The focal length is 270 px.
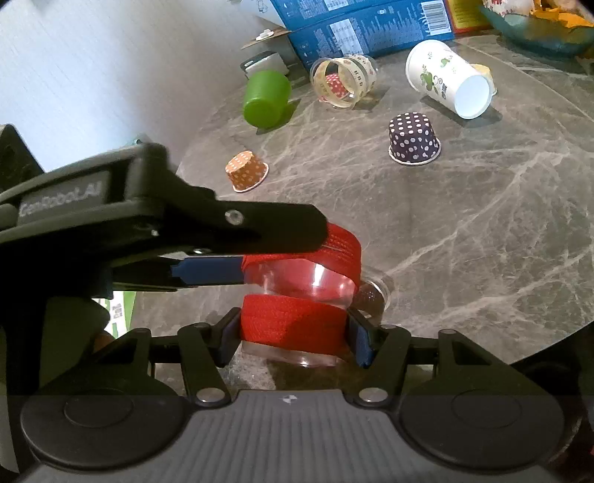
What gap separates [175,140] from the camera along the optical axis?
0.768 meters

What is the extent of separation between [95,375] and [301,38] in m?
0.511

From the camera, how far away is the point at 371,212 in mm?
204

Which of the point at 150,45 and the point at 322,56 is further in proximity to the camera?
the point at 150,45

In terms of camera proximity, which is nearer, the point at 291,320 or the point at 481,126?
the point at 291,320

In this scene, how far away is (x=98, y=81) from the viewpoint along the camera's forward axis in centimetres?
56.3

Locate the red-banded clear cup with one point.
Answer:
(297, 297)

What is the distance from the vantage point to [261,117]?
36.1 centimetres

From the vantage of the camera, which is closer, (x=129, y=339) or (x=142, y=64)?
(x=129, y=339)

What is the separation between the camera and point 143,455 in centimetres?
3.3

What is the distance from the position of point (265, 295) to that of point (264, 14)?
465mm

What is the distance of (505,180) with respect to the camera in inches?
6.25

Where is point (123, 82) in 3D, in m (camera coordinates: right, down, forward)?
(-0.491, -0.479, 0.588)

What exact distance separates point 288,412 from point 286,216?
58 millimetres

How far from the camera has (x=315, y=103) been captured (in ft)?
1.203

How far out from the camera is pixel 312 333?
11.0 centimetres

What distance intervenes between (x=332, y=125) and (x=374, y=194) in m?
0.141

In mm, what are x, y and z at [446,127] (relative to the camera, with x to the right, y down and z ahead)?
(148, -115, 218)
